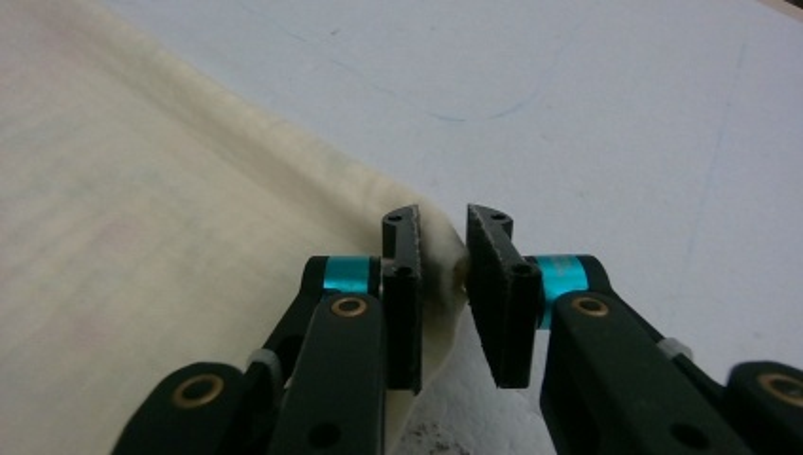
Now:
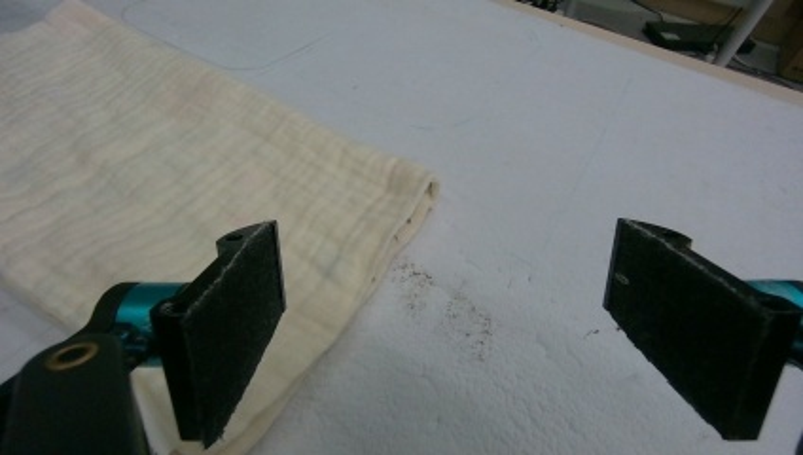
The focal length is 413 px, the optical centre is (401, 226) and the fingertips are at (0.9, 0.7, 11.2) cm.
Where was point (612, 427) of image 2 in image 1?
out of view
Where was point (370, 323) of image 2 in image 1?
out of view
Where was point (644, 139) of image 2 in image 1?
[780, 154]
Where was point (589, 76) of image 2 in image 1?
[689, 37]
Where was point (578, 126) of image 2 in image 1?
[683, 126]
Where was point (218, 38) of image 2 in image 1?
out of view
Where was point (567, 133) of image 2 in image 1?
[669, 140]
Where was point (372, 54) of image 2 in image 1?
out of view
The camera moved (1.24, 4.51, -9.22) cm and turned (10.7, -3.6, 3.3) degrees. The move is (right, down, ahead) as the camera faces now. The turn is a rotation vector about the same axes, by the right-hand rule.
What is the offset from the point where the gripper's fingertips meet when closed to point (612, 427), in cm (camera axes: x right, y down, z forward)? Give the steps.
In image 1: out of view, so can't triangulate
Depth by eye ≈ 14.0 cm
Right of the camera = (x - centre x) · depth / focal length = (612 - 401) · 14.0 / 413 = 7.2 cm
Down from the camera = (y - centre y) · depth / focal length = (427 - 226) · 14.0 / 413 = 6.8 cm
From the fingertips = (right, down, depth) - fingertips = (7.2, 6.8, 14.0) - (0.9, 0.7, 11.2) = (6.3, 6.1, 2.8) cm
If I closed now, would that point be between the fingertips? no
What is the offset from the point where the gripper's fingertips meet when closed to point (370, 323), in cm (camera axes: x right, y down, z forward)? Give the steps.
In image 1: out of view, so can't triangulate
Depth by eye ≈ 15.9 cm
Right of the camera = (x - centre x) · depth / focal length = (370 - 401) · 15.9 / 413 = -1.2 cm
Down from the camera = (y - centre y) · depth / focal length = (323 - 226) · 15.9 / 413 = 3.7 cm
From the fingertips = (right, down, depth) - fingertips = (-1.2, 3.7, 15.9) - (0.9, 0.7, 11.2) = (-2.1, 3.0, 4.7) cm
If I closed now, would that point be between the fingertips? no
